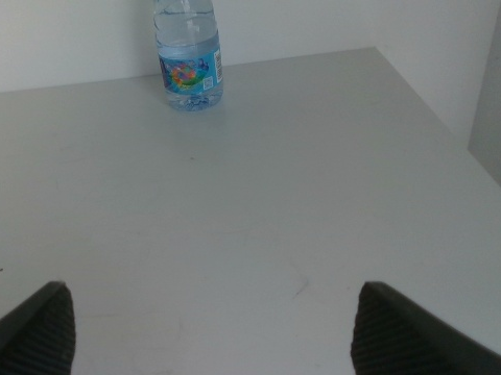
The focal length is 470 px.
If you want to line up with the bottle, is it a left or a right move? Use a full sentence.
Compared with the jaws, the bottle is off to the left.
what's the forward distance to the bottle from the fingertips along the gripper's pointing direction
I need it in millimeters. Use a full sentence.
The fingertips would come level with the bottle after a forward move of 395mm.
